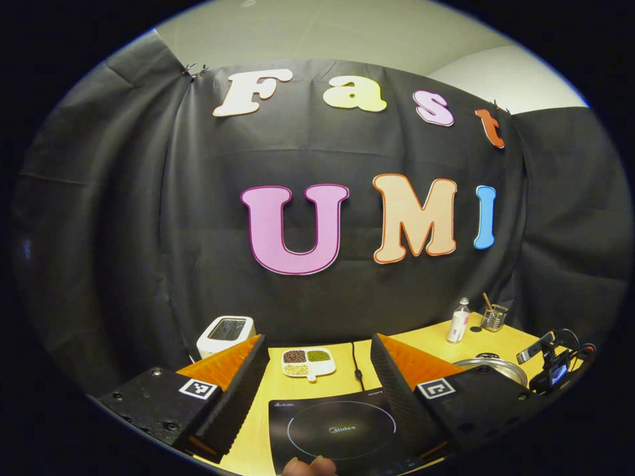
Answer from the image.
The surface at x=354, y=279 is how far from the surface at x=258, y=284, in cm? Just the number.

30.7

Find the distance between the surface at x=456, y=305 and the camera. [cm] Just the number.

67.8

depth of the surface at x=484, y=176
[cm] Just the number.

61.3

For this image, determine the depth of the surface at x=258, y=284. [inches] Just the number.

25.5

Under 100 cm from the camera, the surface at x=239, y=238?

yes

